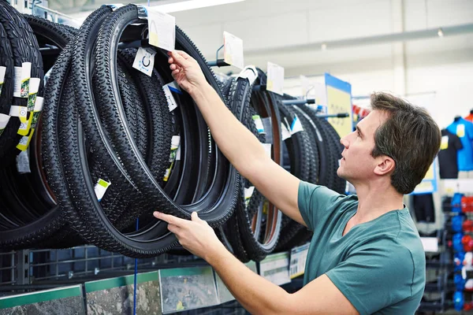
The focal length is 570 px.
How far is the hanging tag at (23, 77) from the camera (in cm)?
166.3
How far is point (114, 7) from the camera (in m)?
1.86
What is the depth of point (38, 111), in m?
1.74
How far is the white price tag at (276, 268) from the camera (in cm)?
311.7
